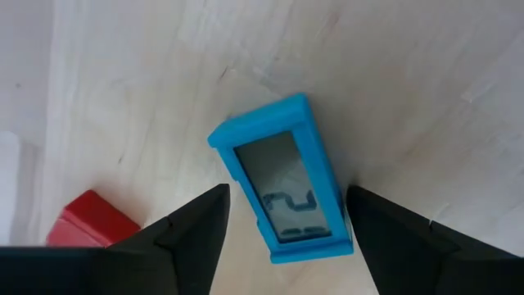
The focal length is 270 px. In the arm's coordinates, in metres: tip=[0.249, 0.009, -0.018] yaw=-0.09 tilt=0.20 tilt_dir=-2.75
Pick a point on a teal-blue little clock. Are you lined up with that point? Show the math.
Teal-blue little clock: at (282, 192)
Spot straight below the gripper: (288, 196)
Offset right in the image ≈ -0.001 m
Offset up in the image ≈ 0.009 m
Image right, in the arm's axes = (cos(yaw), sin(yaw)) = (cos(-0.09), sin(-0.09)) = (0.996, -0.090)
Image up, in the arm's axes = (-sin(yaw), cos(yaw)) = (0.090, 0.996)
Move = offset right × image right + offset up × image up = -0.001 × (0.996, -0.090) + 0.009 × (0.090, 0.996) = (0.000, 0.009) m
Goal = tip + move = (0.249, 0.009) + (0.000, 0.009) = (0.249, 0.018) m
Distance to move = √(0.000² + 0.009²) = 0.009 m
Lined up (within 0.02 m)? 0.009 < 0.02, so yes
